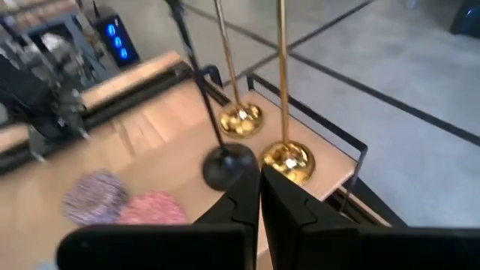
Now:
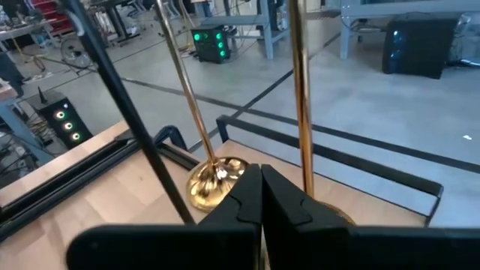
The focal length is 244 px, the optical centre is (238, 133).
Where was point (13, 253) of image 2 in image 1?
[98, 140]
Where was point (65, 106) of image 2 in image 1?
[116, 21]
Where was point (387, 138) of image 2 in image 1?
[422, 106]
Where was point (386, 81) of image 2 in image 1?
[449, 43]
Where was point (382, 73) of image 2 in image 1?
[448, 32]
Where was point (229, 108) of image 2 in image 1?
[268, 47]
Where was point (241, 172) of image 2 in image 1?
[255, 115]
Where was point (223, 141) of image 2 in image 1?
[249, 89]
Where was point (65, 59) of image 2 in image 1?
out of view
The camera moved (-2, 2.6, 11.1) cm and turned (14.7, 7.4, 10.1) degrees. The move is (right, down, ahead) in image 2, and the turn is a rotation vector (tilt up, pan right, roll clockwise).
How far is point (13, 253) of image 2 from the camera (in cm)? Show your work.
Match in image 1: (98, 140)
Lens distortion: small
With the camera's turn undone = (98, 140) rotated by (-14.7, -7.4, -10.1) degrees = (52, 240)
Shift in x = 52 - 13 = 39 px
Pixels from centre = 52 - 238 = -186 px
Depth = (focal length * move right - pixels from centre * move ahead) / shift = (244 * (-2) - (-186) * 11.1) / 39 = (-488 - (-2064.6)) / 39 = 1576.6 / 39 = 40.4 cm
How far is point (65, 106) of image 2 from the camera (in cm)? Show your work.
Match in image 1: (116, 21)
Lens distortion: small
With the camera's turn undone = (116, 21) rotated by (-14.7, -7.4, -10.1) degrees = (71, 110)
Shift in x = 71 - 65 = 6 px, too small to triangulate
Depth by eye: about 213.5 cm
